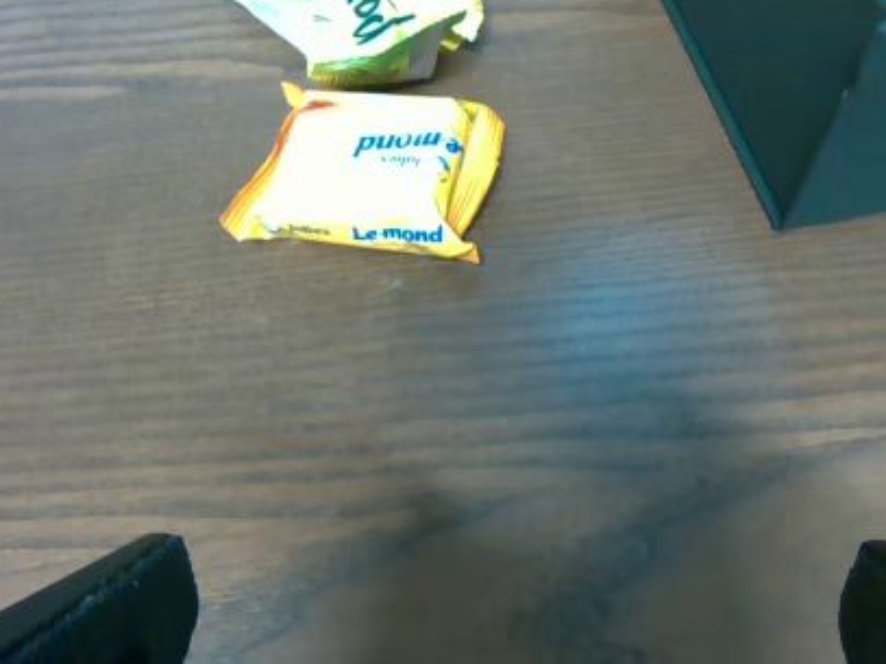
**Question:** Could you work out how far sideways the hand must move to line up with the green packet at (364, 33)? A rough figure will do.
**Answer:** 49 mm to the left.

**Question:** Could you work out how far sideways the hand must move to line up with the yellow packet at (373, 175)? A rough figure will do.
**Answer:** 42 mm to the left.

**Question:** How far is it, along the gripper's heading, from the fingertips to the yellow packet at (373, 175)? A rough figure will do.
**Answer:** 144 mm.

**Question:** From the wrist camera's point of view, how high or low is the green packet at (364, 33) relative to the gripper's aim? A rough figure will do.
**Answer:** 56 mm up.

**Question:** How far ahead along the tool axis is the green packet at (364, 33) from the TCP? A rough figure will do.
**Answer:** 183 mm.

